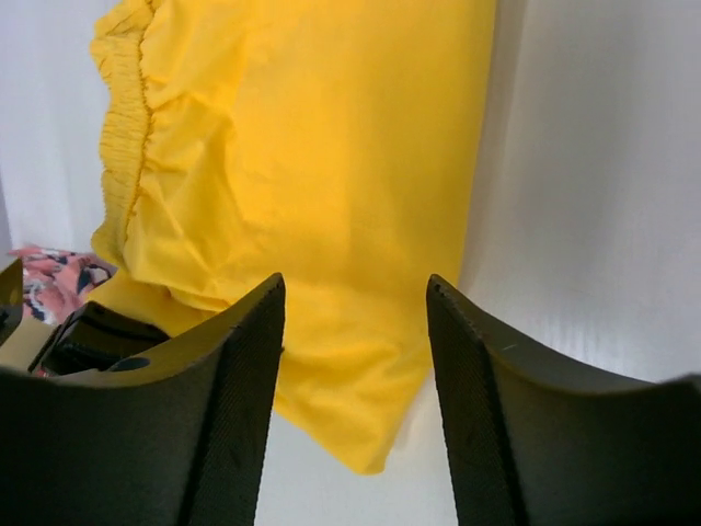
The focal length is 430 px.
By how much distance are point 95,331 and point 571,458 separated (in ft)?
0.900

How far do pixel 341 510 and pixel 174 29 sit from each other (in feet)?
1.085

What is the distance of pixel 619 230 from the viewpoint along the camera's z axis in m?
0.186

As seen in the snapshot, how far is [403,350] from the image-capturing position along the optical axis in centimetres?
23.5

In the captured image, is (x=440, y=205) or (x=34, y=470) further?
(x=440, y=205)

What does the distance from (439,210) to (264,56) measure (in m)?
0.126

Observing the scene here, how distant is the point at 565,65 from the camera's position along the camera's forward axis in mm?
195

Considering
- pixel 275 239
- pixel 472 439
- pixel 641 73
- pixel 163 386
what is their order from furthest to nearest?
pixel 275 239, pixel 641 73, pixel 472 439, pixel 163 386

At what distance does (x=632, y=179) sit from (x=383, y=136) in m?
0.115

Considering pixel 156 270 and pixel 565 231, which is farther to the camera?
pixel 156 270

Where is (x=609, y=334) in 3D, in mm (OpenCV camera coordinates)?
(124, 39, 189)

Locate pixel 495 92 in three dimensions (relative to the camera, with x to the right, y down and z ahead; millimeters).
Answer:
(78, -79, 213)

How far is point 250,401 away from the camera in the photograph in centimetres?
11.2

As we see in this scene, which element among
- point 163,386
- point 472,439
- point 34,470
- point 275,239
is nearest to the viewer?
point 34,470

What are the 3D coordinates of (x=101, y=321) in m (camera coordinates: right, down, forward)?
(-0.151, 0.046, 0.269)

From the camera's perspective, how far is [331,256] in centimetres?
24.5

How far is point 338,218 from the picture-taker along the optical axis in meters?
0.237

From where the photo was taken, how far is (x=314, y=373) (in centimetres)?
26.3

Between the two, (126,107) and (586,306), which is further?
(126,107)

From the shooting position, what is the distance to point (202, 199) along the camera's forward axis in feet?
0.909

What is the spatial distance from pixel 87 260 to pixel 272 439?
0.286m

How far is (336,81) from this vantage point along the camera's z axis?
215mm

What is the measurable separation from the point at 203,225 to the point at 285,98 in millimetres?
103
